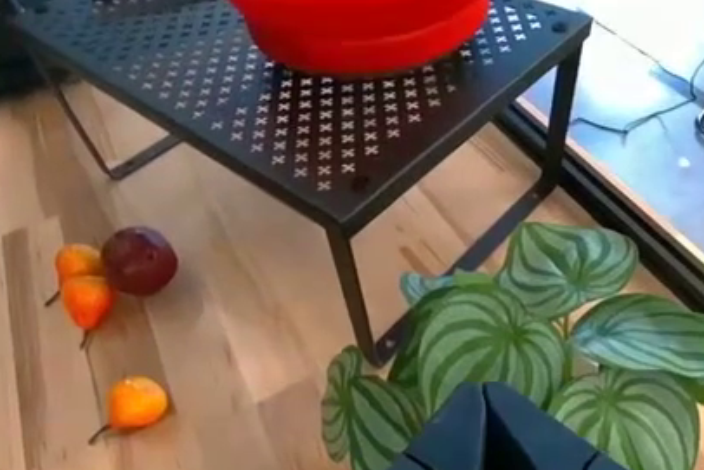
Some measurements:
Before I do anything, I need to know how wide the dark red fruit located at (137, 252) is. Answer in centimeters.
5 centimeters
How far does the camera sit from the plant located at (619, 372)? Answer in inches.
8 inches
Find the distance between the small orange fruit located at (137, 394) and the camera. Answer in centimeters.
33 centimeters
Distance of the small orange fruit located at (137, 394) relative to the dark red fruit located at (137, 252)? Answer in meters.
0.10 meters
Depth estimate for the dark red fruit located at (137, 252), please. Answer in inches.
15 inches
